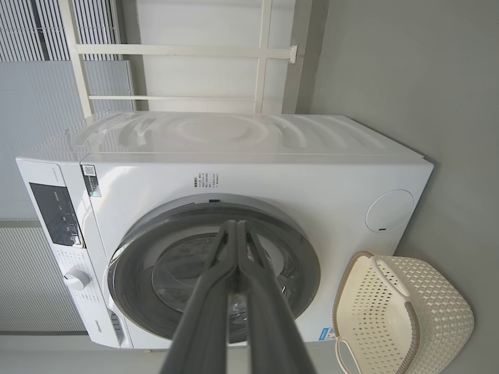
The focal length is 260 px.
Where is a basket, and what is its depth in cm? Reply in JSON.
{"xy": [390, 333], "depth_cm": 60.7}
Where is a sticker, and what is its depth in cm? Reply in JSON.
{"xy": [87, 168], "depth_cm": 44.6}
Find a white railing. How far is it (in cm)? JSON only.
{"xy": [263, 52], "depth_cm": 105.9}
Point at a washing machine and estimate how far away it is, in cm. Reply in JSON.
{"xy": [145, 175], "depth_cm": 45.5}
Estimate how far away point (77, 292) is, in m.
0.61
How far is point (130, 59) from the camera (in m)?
1.09
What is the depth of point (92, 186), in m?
0.46
